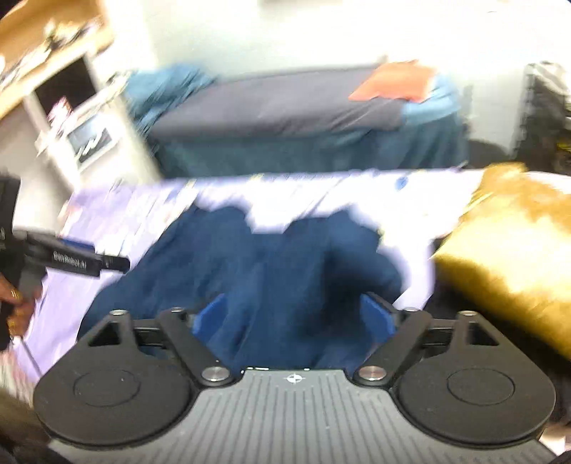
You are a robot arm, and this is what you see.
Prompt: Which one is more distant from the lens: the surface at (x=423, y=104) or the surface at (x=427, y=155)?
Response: surface at (x=427, y=155)

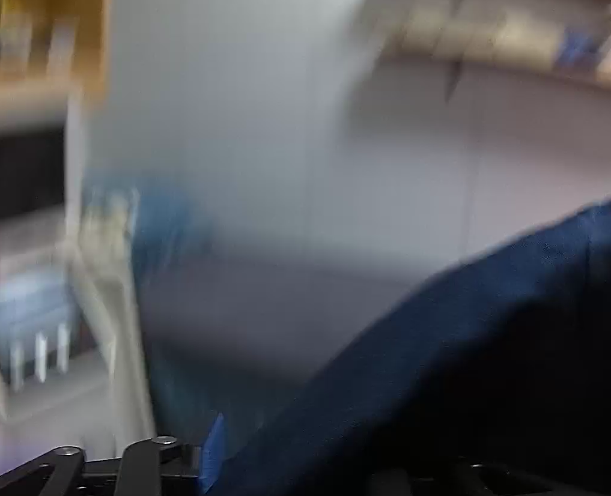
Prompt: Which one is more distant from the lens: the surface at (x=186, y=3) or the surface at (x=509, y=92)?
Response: surface at (x=186, y=3)

